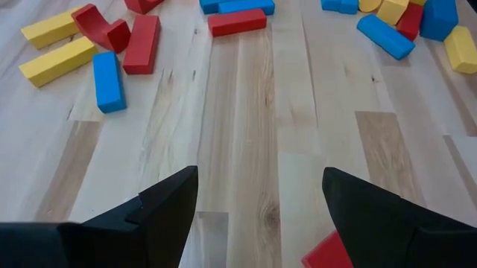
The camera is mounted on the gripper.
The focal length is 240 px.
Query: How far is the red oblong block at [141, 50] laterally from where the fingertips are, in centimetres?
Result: From here, 12.5 centimetres to the left.
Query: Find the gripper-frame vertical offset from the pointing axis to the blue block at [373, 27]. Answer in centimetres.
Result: Move 8.4 centimetres up.
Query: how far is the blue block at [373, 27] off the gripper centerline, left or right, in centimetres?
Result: Probably 16.7 centimetres to the right.
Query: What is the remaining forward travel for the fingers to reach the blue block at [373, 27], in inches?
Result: About 10.0 inches.
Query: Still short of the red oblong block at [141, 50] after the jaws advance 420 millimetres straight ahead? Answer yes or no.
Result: No.
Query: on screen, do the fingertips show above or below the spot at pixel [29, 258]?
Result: The fingertips appear above the spot at pixel [29, 258] in the picture.
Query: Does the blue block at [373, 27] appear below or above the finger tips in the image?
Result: The blue block at [373, 27] appears above the finger tips in the image.
